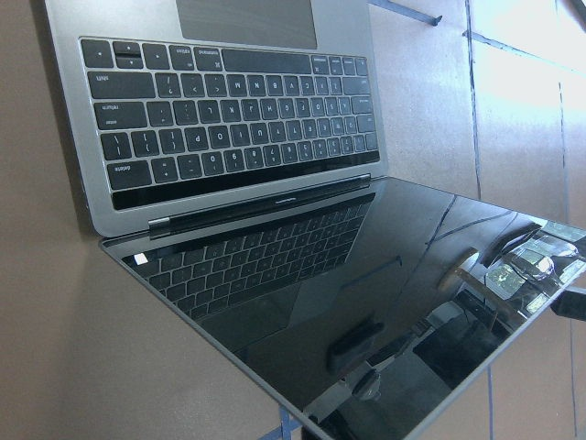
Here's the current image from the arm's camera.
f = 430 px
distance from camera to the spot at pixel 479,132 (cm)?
Looks like 62.2 cm.
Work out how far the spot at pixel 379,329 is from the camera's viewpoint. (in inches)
Approximately 7.6 in.
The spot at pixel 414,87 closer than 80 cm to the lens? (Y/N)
Y.
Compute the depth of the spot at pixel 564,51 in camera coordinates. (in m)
I'd estimate 0.892 m.
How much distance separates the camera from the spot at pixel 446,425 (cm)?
Estimated at 55.4 cm.
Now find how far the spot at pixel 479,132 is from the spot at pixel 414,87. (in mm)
They're about 174 mm apart.
